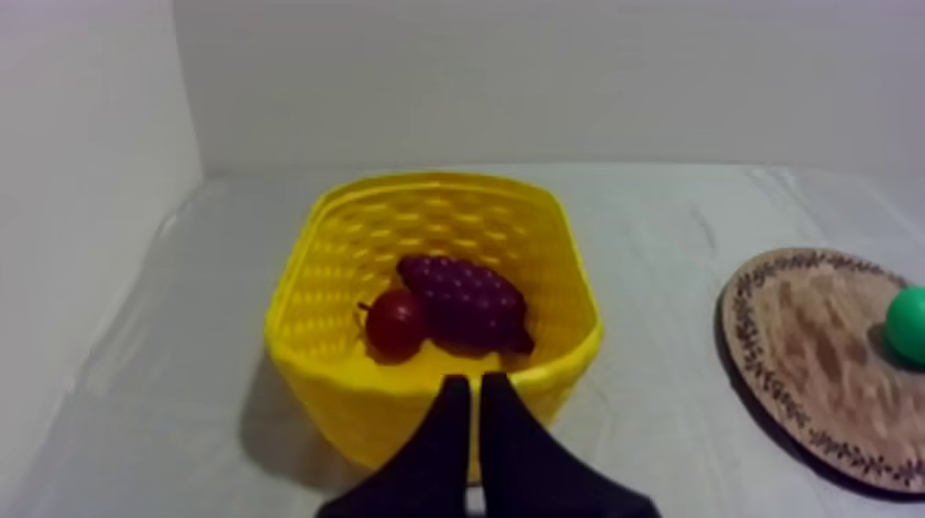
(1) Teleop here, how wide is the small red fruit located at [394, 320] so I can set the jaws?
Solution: 45 mm
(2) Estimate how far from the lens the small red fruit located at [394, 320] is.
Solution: 391 mm
